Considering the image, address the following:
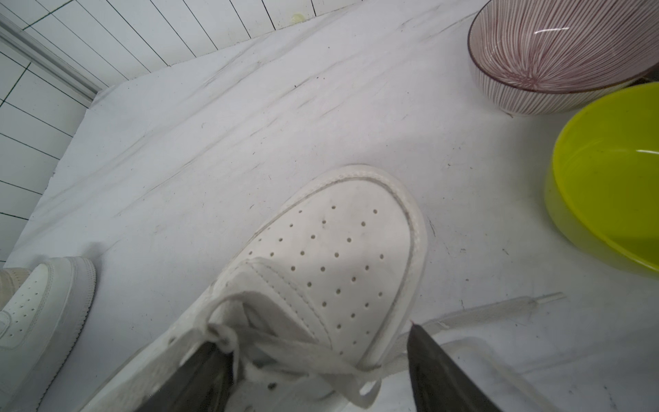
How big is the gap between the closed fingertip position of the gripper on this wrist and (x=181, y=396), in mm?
51

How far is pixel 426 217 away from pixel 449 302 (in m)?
0.067

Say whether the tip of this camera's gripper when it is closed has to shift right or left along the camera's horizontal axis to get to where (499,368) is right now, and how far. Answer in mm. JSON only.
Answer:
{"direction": "right", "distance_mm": 120}

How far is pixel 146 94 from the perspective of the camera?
0.490 metres

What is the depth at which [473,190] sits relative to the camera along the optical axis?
202 millimetres

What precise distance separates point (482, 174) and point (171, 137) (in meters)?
0.450

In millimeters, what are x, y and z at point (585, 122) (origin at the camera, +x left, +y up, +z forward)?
(-176, 51, 152)

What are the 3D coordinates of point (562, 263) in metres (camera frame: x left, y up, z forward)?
(-0.173, -0.039, 0.164)

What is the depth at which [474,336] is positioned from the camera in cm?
16.6

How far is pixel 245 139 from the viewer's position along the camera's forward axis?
1.078ft

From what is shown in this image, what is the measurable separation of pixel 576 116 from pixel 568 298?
0.113 meters

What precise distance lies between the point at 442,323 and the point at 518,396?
0.176ft

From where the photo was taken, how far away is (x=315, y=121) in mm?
296

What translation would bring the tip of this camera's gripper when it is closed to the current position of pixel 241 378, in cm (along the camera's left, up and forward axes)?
(3.0, -1.0, -0.8)

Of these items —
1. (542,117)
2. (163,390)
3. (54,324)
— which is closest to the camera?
(163,390)

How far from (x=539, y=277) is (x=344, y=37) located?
349mm

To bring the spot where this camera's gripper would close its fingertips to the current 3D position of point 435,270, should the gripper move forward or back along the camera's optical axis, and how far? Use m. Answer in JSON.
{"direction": "forward", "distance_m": 0.095}

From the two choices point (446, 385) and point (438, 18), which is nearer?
point (446, 385)

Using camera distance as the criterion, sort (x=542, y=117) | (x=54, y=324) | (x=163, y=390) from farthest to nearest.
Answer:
1. (x=54, y=324)
2. (x=542, y=117)
3. (x=163, y=390)

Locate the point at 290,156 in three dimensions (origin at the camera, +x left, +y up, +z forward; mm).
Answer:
(37, 56, 287)

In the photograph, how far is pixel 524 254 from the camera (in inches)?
6.83

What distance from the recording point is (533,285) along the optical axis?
0.165 m

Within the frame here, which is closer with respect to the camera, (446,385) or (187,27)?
(446,385)

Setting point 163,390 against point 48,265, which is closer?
point 163,390

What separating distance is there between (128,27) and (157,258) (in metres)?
0.432

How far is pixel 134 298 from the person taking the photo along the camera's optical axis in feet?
0.948

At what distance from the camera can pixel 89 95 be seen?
0.581 metres
